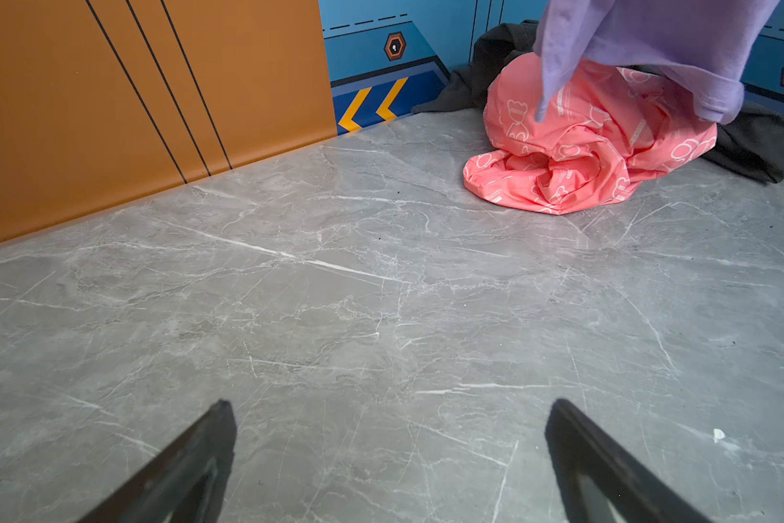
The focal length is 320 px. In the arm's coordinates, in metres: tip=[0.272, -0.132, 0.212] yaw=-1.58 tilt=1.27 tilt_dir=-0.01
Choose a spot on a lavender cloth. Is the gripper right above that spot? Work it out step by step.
Lavender cloth: pixel (689, 22)
Spot straight below the gripper: (396, 522)
Gap right in the picture: about 0.289 m
Gap up in the picture: about 0.319 m
Picture right, in the arm's axes = (cos(yaw), sin(yaw)) = (cos(-1.58), sin(-1.58)) = (-0.009, -1.000)
Picture up, in the arm's axes = (-sin(yaw), cos(yaw)) = (1.000, -0.009)
Move = gap right * picture right + gap up * picture up = 0.289 * (-0.009, -1.000) + 0.319 * (1.000, -0.009) = (0.316, -0.292) m
Goal = tip + move = (0.272, -0.132) + (0.316, -0.292) = (0.588, -0.424) m
Length of the move = sqrt(0.316^2 + (-0.292)^2) = 0.430 m
Lined up (within 0.02 m)? 0.430 >= 0.02, so no
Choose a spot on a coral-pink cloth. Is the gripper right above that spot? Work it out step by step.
Coral-pink cloth: pixel (622, 130)
Spot straight below the gripper: (396, 522)
Gap right in the picture: about 0.268 m
Gap up in the picture: about 0.311 m
Picture right, in the arm's axes = (cos(yaw), sin(yaw)) = (cos(-1.58), sin(-1.58)) = (-0.009, -1.000)
Picture up, in the arm's axes = (-sin(yaw), cos(yaw)) = (1.000, -0.009)
Move = gap right * picture right + gap up * picture up = 0.268 * (-0.009, -1.000) + 0.311 * (1.000, -0.009) = (0.309, -0.271) m
Goal = tip + move = (0.272, -0.132) + (0.309, -0.271) = (0.581, -0.403) m
Length of the move = sqrt(0.309^2 + (-0.271)^2) = 0.411 m
Lined up (within 0.02 m)? 0.411 >= 0.02, so no
